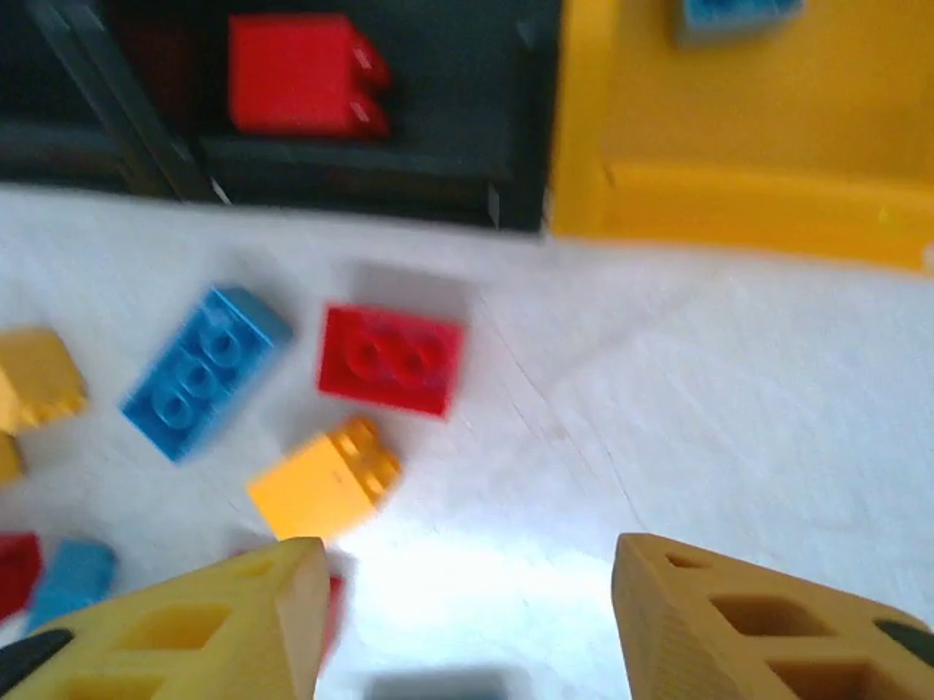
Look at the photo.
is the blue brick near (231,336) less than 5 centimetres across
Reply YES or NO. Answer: YES
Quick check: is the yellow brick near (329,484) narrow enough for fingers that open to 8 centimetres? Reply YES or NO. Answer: YES
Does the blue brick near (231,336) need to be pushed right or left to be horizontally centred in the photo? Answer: right
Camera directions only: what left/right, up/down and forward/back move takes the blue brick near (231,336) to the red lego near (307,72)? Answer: 3.5 centimetres to the right, 8.0 centimetres up, 3.0 centimetres back
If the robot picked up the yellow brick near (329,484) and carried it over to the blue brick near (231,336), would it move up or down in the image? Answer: up
